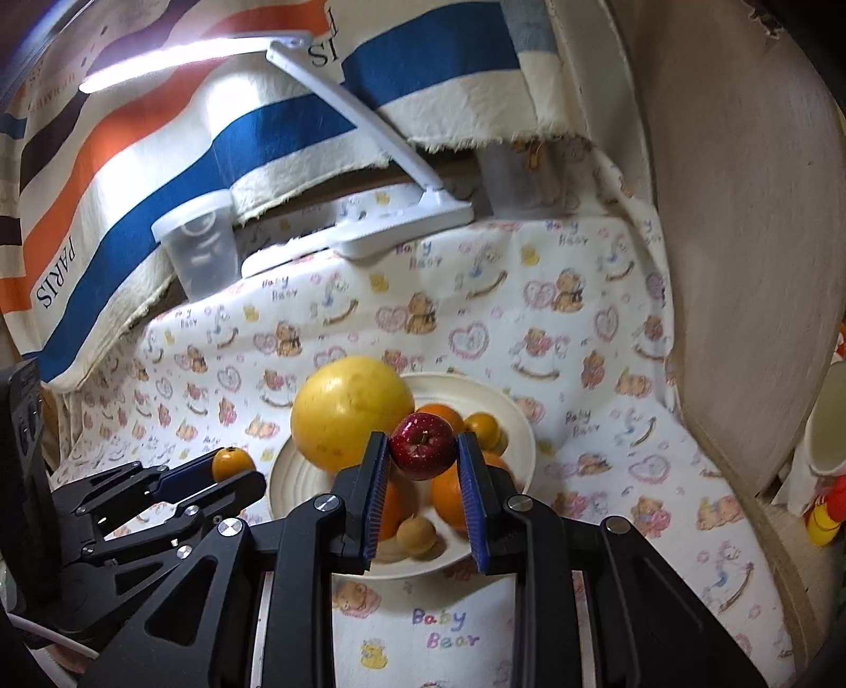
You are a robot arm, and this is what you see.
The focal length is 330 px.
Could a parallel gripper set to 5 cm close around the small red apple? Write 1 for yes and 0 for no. 1
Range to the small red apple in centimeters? Roughly 11.6 cm.
